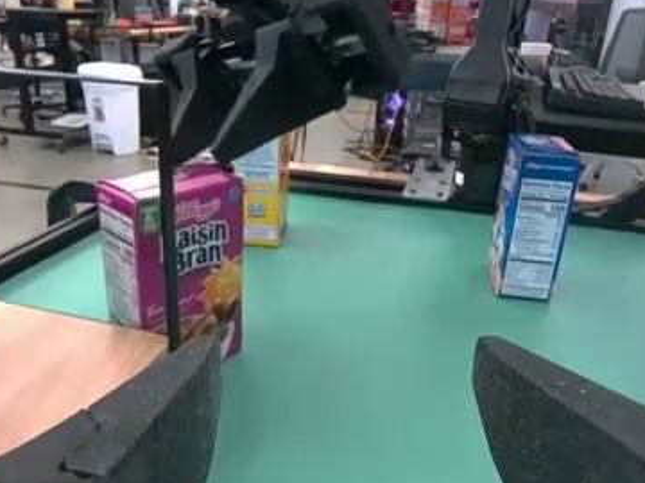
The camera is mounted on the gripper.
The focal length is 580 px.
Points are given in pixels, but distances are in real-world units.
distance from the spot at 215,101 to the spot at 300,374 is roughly 18 centimeters
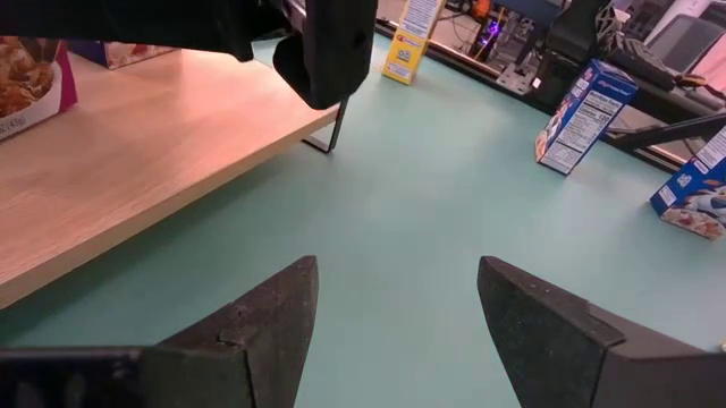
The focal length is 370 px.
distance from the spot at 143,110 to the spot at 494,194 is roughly 30 centimeters
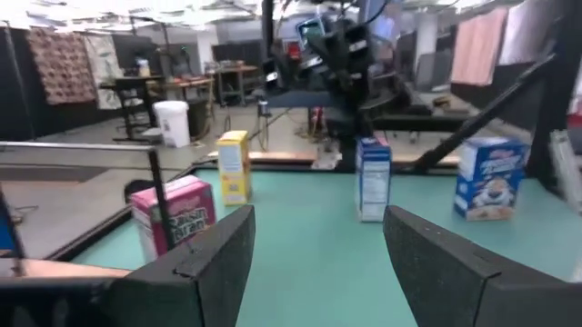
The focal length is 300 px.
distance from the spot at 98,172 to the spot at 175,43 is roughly 230 centimeters
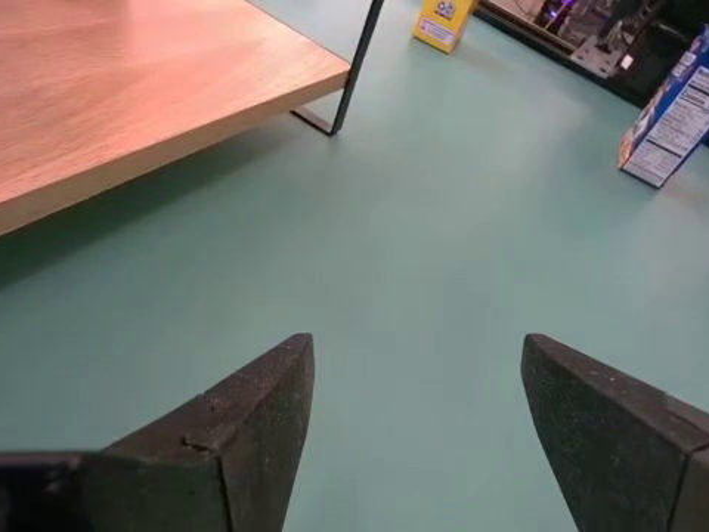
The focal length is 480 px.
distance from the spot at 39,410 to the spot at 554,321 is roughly 23 centimeters
